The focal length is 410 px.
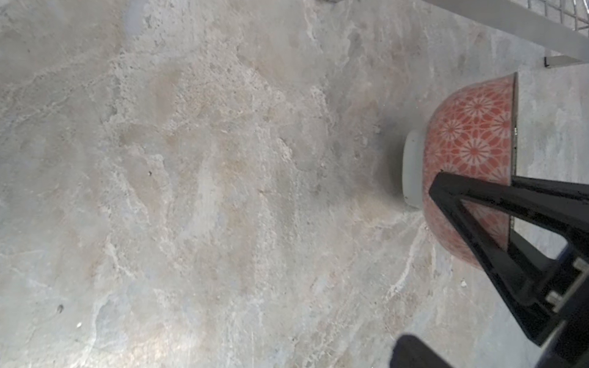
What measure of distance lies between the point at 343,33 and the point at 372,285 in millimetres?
157

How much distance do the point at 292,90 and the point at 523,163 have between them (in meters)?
0.341

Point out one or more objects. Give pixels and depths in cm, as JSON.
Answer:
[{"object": "coral bowl", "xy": [471, 137], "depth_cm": 24.8}]

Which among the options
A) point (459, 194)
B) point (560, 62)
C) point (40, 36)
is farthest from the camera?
point (560, 62)

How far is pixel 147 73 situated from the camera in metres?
0.171

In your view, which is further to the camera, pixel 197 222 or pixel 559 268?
pixel 559 268

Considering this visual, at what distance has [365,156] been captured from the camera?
292 mm

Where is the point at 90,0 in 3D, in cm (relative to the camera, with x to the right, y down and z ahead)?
(-8.4, -7.0, 14.9)

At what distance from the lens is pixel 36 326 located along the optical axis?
0.148 meters

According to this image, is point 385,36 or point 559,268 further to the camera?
point 385,36

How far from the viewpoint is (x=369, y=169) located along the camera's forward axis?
29.7 cm

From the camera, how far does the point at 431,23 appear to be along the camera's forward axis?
13.72 inches

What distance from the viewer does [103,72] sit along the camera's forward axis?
15.6cm

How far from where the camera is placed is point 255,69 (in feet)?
0.715

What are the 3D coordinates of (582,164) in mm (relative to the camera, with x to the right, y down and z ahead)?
(355, -32, 627)

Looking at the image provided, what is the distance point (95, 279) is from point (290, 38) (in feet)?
0.519

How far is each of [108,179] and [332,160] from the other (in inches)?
5.74

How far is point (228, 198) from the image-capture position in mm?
211
